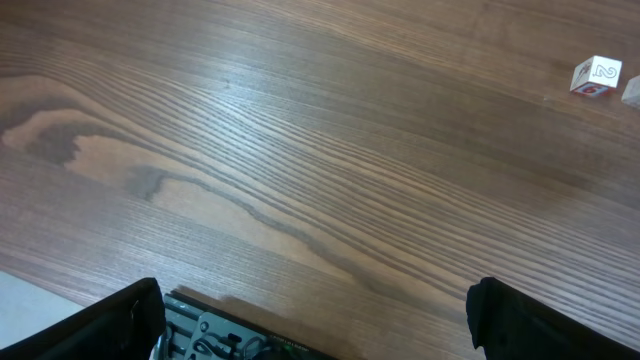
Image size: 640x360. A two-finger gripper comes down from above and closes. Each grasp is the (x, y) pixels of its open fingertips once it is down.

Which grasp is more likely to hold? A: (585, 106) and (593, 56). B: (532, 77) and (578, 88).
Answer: A

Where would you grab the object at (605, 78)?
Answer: [[559, 68], [619, 91]]

